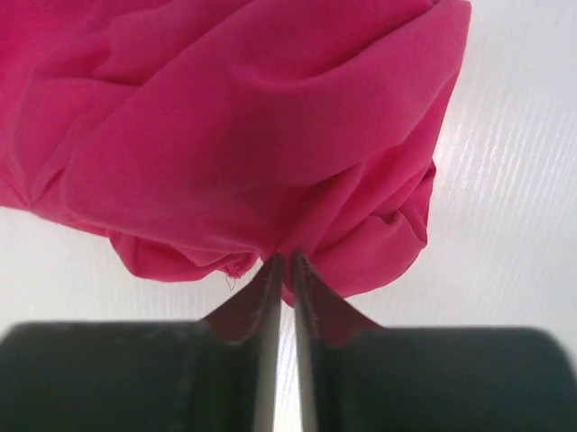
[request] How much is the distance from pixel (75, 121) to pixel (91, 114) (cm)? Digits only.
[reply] 0.9
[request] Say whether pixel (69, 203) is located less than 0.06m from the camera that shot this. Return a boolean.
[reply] false
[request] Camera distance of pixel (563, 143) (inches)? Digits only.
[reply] 7.5
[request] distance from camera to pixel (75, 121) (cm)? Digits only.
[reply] 12.8
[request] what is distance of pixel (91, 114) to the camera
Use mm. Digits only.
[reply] 124
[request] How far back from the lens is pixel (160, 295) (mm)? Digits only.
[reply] 230
